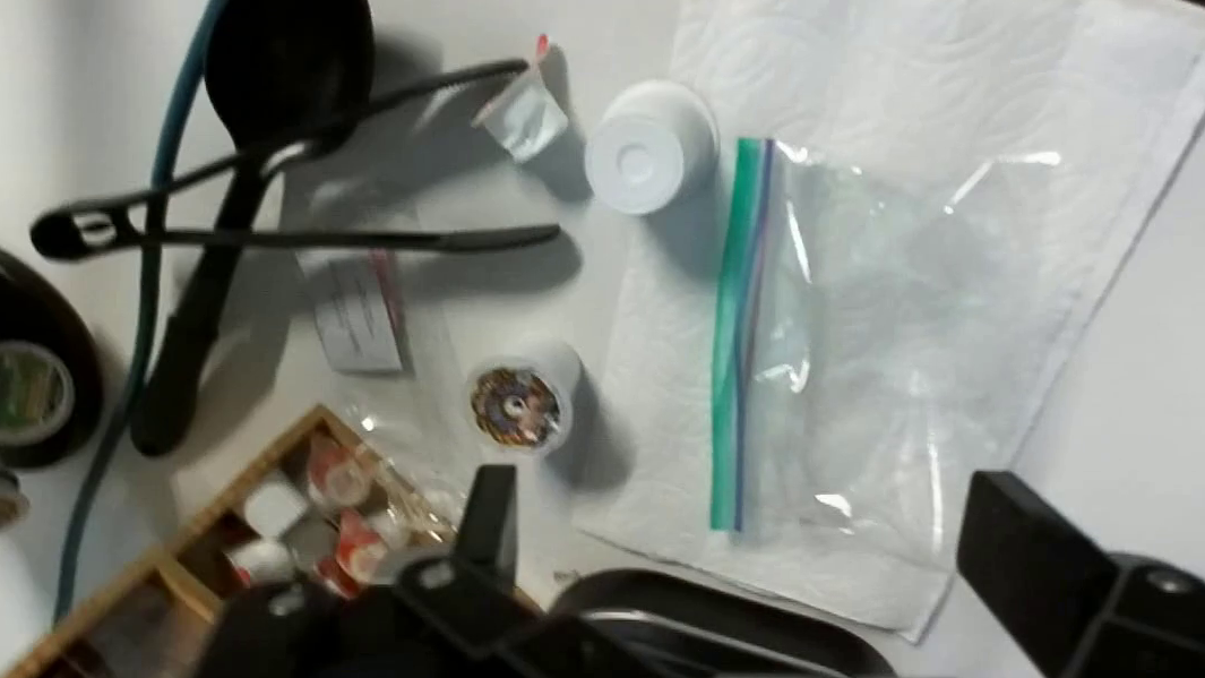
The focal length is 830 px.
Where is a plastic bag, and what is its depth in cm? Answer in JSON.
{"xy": [900, 324], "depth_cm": 34.6}
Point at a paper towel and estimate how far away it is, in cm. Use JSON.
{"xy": [915, 86], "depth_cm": 30.6}
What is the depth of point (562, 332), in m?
0.386
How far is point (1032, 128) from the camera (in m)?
0.305
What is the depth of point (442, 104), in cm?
35.2
